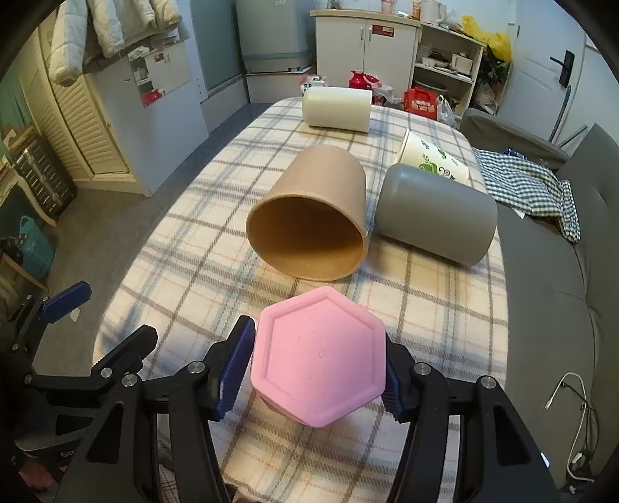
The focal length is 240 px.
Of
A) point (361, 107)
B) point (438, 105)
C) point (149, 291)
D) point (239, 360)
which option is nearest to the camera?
point (239, 360)

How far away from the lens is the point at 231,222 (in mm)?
238

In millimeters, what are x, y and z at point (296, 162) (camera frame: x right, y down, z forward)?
(-11, -78, 179)

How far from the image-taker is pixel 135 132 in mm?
794

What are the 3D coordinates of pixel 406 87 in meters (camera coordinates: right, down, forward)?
(0.702, -1.246, 1.283)

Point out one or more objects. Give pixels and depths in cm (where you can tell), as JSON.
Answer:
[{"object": "printed white cup", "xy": [433, 158], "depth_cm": 20.5}, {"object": "cream cup", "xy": [336, 108], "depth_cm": 29.5}, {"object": "grey sofa", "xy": [561, 271]}, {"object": "grey cup", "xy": [437, 216], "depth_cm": 16.7}, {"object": "pink hexagonal cup", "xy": [319, 356], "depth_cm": 8.0}, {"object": "brown paper cup", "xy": [309, 228], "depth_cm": 22.6}]

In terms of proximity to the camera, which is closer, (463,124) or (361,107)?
(361,107)

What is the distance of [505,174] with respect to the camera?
22.50 inches

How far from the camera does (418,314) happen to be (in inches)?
7.07

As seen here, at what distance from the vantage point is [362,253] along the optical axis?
0.160m

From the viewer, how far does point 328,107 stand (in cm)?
29.7

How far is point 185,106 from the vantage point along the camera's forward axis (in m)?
1.041

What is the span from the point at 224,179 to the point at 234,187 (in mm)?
26

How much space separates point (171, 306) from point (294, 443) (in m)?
0.155

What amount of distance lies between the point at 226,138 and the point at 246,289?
57.37 inches

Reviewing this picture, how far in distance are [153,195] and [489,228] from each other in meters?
1.389

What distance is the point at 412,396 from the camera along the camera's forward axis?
6.4 cm

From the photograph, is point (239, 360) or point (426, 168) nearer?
point (239, 360)
